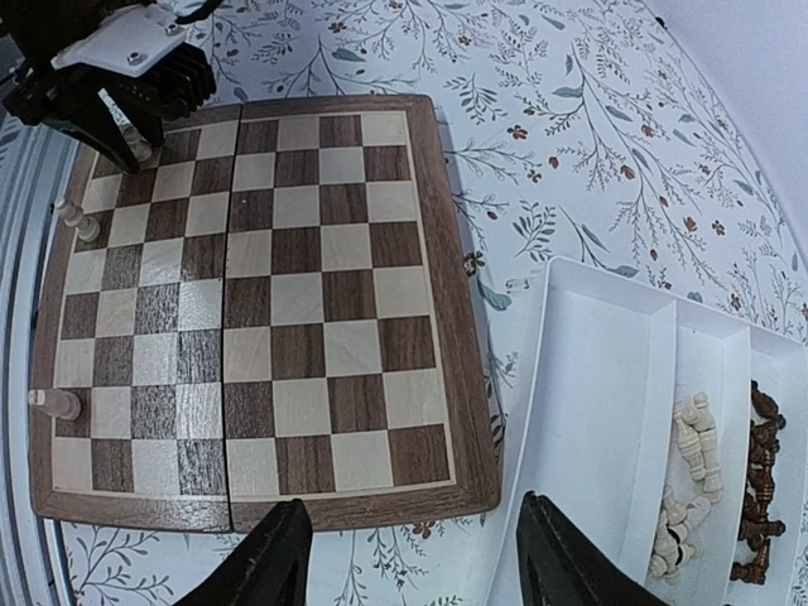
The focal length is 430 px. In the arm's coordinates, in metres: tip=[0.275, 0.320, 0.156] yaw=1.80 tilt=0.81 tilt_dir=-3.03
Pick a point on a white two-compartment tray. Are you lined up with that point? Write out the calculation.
White two-compartment tray: pixel (626, 347)
Going straight down, the gripper lands at: (384, 486)
Gap right in the image ~ 0.170 m
Gap up in the image ~ 0.077 m
Image right, in the arm's axes = (cos(yaw), sin(yaw)) = (cos(1.80), sin(1.80)) = (-0.227, 0.974)
Image up, in the arm's axes = (-sin(yaw), cos(yaw)) = (-0.974, -0.227)
Move = gap right * image right + gap up * image up = 0.170 * (-0.227, 0.974) + 0.077 * (-0.974, -0.227) = (-0.114, 0.148) m
New position = tip + move = (0.275, 0.320) + (-0.114, 0.148) = (0.161, 0.468) m
Distance to move = sqrt((-0.114)**2 + 0.148**2) = 0.187 m
Lined up (within 0.02 m)? 0.187 >= 0.02, so no
